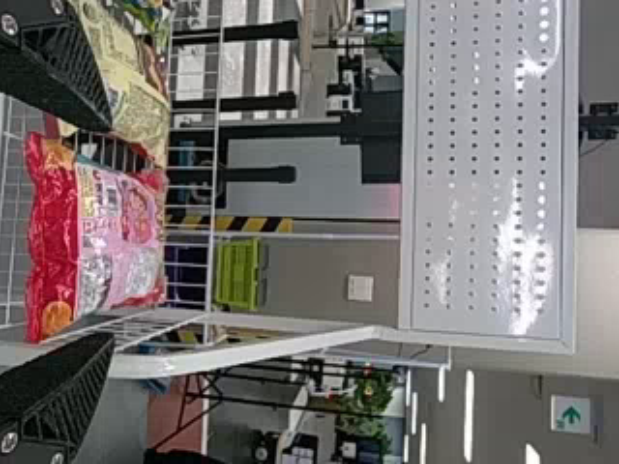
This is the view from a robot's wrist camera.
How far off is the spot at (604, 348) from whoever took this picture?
Approx. 1.99 m
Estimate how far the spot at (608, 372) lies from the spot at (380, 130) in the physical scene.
Approx. 1.56 m
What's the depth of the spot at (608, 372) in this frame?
Approx. 1.98 m
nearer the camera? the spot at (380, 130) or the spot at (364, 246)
The spot at (380, 130)
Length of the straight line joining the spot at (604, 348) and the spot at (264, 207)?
Approx. 1.75 m
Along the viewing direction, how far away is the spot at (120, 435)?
Approx. 2.04 m
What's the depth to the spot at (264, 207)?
Approx. 2.32 m
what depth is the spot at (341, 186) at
Approx. 2.26 m
